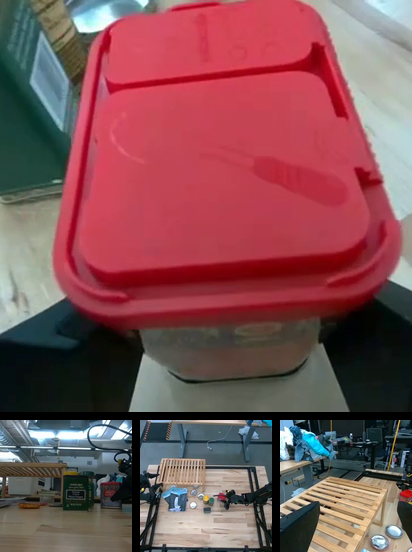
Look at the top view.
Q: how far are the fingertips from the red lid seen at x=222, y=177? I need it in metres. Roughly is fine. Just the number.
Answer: 0.06
